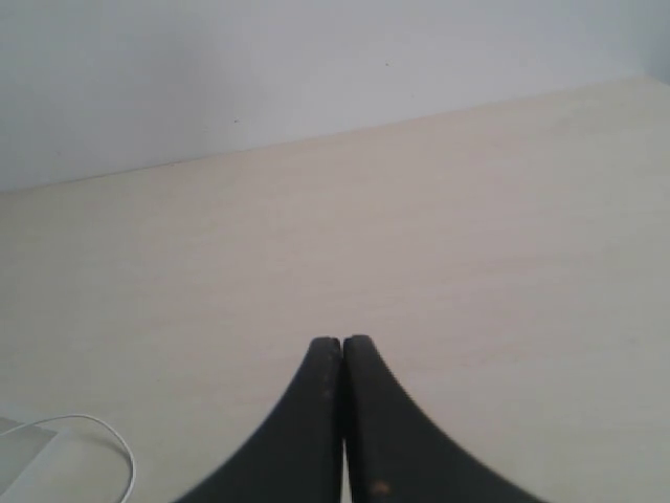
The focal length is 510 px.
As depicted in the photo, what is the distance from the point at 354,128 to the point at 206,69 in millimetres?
200

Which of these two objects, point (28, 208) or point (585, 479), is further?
point (28, 208)

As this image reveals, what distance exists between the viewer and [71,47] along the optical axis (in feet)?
2.03

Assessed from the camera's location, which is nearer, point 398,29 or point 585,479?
point 585,479

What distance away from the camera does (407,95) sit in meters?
0.66

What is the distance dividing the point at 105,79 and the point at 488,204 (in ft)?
1.58

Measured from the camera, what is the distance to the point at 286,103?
66.4 centimetres

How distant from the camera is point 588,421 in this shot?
292 millimetres

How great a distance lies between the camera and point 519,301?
378 mm

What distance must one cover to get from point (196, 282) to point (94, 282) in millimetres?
106

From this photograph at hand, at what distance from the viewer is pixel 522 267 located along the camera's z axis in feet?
1.34

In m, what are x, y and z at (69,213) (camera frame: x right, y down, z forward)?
(-0.318, -0.022, 0.628)

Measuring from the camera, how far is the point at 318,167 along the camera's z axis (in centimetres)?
62.0

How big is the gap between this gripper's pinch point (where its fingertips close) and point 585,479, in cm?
21.5

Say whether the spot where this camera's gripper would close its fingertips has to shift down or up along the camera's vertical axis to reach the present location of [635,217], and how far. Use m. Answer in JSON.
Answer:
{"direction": "up", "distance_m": 0.046}

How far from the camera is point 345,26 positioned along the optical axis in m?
0.61

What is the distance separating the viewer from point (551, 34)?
0.62 meters

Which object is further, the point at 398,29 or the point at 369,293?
the point at 398,29

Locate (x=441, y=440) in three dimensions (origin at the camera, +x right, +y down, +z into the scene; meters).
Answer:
(0.016, 0.030, 0.075)

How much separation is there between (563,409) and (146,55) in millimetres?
576

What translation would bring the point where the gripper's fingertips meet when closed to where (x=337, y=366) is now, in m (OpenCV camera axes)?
(-0.001, -0.008, -0.020)

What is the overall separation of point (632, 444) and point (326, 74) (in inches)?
19.95

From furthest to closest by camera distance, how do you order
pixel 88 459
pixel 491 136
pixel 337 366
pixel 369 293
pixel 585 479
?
pixel 491 136 > pixel 369 293 > pixel 88 459 > pixel 585 479 > pixel 337 366

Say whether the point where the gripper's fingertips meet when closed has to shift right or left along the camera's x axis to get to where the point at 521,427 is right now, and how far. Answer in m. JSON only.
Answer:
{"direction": "right", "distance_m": 0.105}

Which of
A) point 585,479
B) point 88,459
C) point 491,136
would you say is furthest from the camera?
point 491,136

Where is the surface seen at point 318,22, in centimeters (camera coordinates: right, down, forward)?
(-1.7, -24.4, 60.5)

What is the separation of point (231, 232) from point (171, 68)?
0.800ft
